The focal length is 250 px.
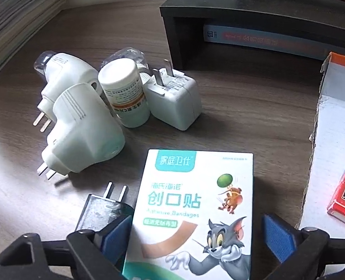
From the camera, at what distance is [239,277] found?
0.371ft

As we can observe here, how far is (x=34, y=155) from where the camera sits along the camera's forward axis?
233 mm

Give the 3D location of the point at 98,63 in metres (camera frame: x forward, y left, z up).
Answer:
(0.308, 0.096, 0.098)

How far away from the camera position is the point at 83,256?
0.235ft

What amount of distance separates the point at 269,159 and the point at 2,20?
0.475 m

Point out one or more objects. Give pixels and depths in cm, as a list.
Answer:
- white charger (172,101): 18.7 cm
- pill bottle (124,92): 19.3 cm

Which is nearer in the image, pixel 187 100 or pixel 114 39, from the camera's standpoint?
pixel 187 100

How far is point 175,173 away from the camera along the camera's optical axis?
0.516 ft

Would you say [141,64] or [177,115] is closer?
[177,115]

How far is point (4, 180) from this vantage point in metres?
0.221

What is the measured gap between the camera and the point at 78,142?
17.9cm

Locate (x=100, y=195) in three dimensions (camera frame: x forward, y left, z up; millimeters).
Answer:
(193, 57, -43)

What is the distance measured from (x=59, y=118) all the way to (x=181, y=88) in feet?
0.317

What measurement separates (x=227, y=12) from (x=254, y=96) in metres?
0.081

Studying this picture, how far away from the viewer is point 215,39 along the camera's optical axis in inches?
11.19

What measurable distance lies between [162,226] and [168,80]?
0.111 metres

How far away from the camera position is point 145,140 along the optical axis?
0.713 feet

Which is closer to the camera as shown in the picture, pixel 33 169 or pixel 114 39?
pixel 33 169
